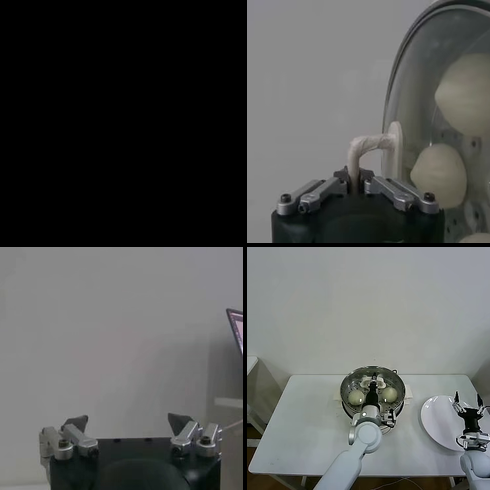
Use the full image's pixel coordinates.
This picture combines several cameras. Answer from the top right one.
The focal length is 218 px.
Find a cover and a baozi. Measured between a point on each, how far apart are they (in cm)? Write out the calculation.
Cover: at (418, 93), depth ≈ 27.4 cm
Baozi: at (479, 93), depth ≈ 17.6 cm
Difference in the image plane ≈ 1.9 cm
Depth difference = 27.4 − 17.6 = 9.8 cm
Distance = √(difference in the image plane² + depth difference²) = √(1.9² + 9.8²) = 10.0 cm
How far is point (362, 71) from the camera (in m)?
0.461
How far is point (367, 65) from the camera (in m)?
0.462
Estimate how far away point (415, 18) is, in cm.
46.8
